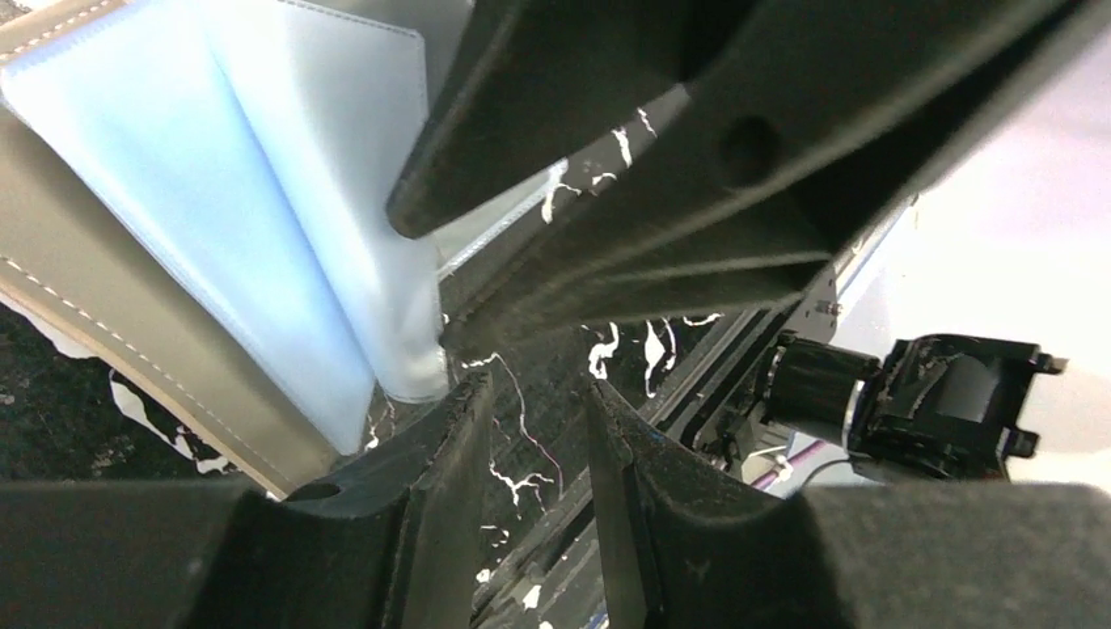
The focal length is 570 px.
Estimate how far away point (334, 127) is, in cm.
14.0
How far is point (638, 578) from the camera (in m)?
0.07
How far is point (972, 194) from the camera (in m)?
0.50
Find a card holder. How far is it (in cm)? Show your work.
Location: (229, 112)
Edges: (174, 277), (420, 41)
Apparent size = √((420 − 174)² + (277 − 41)²) = 341 px
True size ≈ 8.4 cm
Depth = focal length × true size / apparent size = 570 × 8.4 / 341 = 14.0 cm
